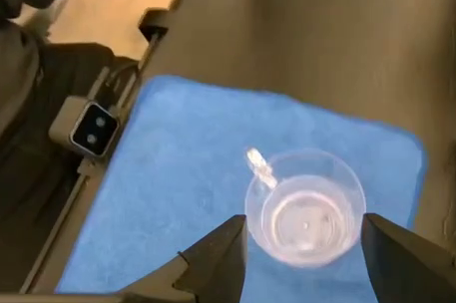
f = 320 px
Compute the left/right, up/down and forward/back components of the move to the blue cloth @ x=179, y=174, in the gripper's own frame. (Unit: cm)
10.1 cm left, 5.7 cm down, 19.3 cm forward
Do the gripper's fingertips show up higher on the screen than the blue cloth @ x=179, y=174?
No
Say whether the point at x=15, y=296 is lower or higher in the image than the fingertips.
Lower
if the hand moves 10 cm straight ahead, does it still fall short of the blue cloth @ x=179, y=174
Yes
